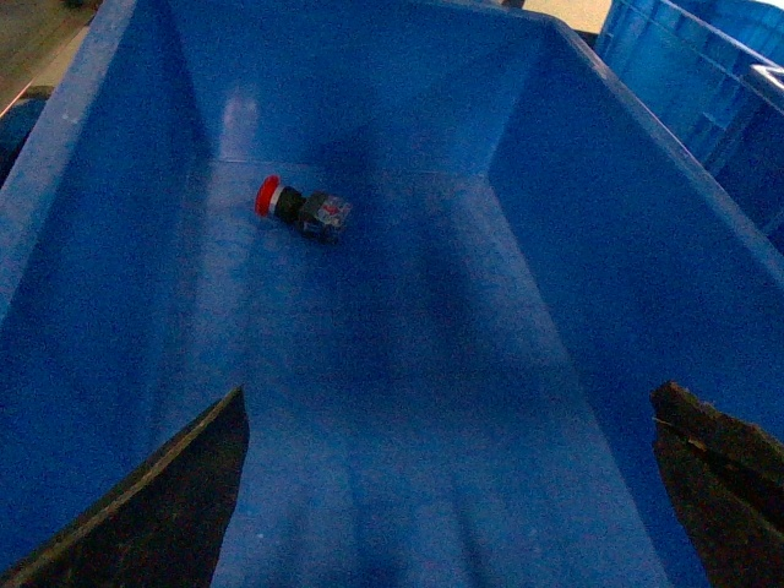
In the direction the gripper is pointing, how far off is the blue bin at pixel (450, 368)?
1) 2.1 in
2) 4.3 in
3) 8.9 in
3)
The blue bin at pixel (450, 368) is to the right of the end effector, true?
1) No
2) Yes
2)
